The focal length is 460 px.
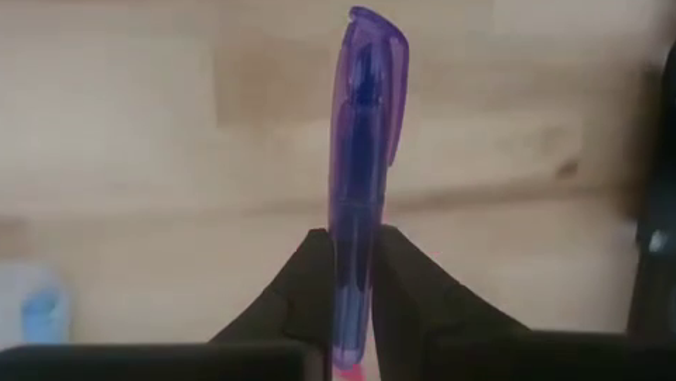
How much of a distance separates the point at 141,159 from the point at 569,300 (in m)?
0.29

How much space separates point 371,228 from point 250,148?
15.8 centimetres

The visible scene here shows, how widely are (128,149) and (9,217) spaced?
0.07 meters

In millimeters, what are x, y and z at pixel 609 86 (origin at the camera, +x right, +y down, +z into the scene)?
(160, -62, 277)

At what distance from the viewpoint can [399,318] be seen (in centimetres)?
7.6

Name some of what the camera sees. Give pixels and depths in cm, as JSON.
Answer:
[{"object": "purple marker", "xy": [366, 168], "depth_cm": 9.9}]

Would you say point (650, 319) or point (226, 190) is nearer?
point (226, 190)

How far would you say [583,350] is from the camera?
0.126 feet

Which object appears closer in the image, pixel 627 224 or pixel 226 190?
pixel 226 190

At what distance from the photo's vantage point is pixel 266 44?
232 mm

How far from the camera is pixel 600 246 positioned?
0.31 m

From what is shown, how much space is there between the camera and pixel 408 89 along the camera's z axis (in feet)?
0.83

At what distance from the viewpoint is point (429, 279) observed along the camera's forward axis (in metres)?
0.08

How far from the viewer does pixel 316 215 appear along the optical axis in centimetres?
26.6

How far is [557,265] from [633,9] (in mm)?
160

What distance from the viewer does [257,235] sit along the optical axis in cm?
26.2

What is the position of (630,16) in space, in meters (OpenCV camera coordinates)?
(0.167, -0.100, 0.267)

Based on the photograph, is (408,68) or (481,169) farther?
(481,169)
